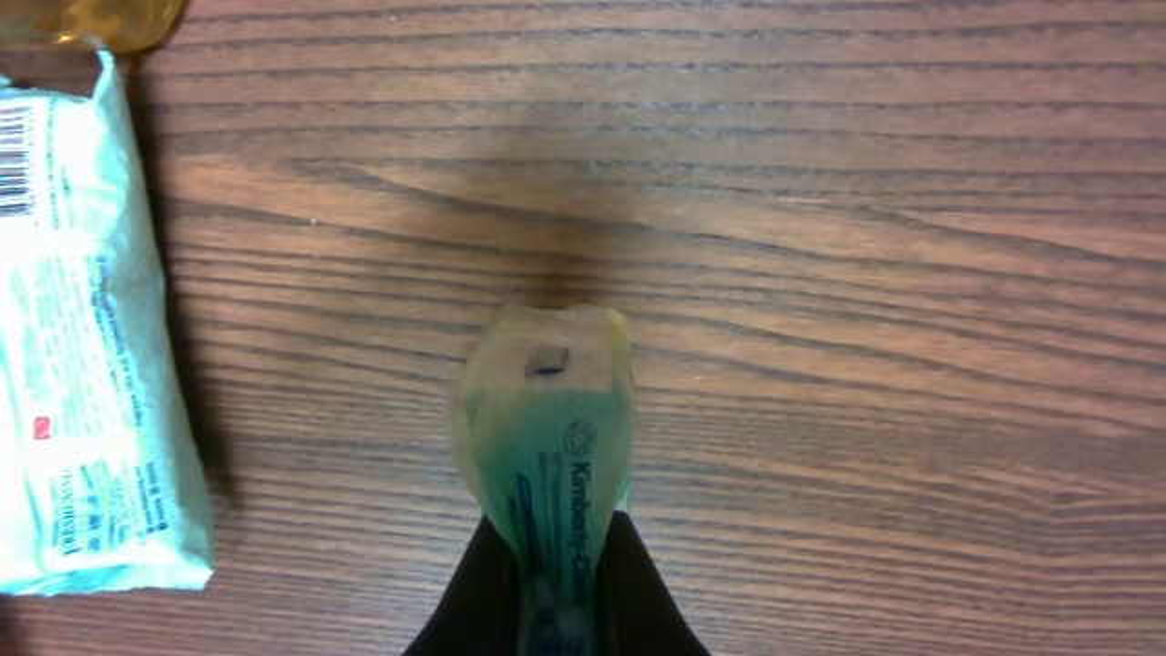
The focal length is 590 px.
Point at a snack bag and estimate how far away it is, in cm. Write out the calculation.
Position in the image: (102, 485)
Opposite edges: (105, 53), (105, 589)
Size in pixels = 589 - 53 = 536 px
Real size ≈ 12.5 cm
Depth = focal length · real size / size in pixels = 590 · 12.5 / 536 = 13.8 cm
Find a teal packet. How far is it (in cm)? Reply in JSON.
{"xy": [543, 518], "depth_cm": 7.5}
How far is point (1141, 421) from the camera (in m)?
0.16
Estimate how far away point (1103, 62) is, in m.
0.14
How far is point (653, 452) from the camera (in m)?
0.16
